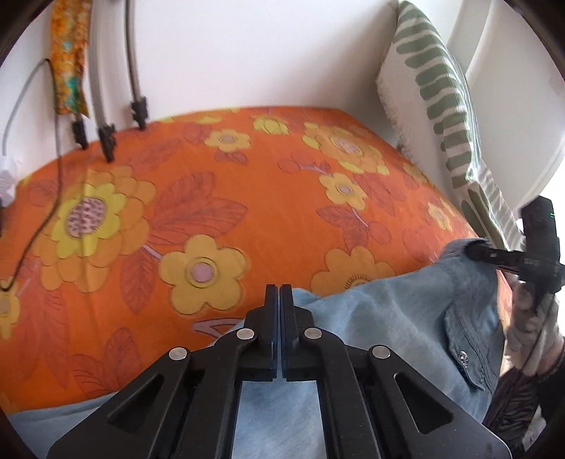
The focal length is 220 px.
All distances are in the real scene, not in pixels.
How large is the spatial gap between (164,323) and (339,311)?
0.389ft

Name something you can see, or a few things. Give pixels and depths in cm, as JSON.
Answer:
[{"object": "orange floral bedspread", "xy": [247, 198], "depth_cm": 21.6}]

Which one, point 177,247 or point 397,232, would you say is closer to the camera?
point 177,247

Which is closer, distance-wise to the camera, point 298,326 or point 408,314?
point 298,326

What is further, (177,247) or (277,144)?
(277,144)

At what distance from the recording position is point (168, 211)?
0.18m

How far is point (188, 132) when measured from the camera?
0.899 ft

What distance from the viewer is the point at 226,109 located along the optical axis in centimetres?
34.4

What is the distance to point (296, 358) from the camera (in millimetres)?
67

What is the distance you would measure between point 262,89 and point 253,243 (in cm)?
33.8

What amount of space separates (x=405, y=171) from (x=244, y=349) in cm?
43.9

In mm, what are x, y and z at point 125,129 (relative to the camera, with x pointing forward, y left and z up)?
(255, 247, 171)

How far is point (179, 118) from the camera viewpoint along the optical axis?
11.68 inches

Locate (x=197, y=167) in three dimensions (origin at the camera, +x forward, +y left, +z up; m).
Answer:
(0.229, 0.094, 0.077)

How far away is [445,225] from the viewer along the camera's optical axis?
0.29 meters

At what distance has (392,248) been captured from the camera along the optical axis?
22.1 centimetres

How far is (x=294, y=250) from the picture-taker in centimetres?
19.0

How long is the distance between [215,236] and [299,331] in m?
0.12
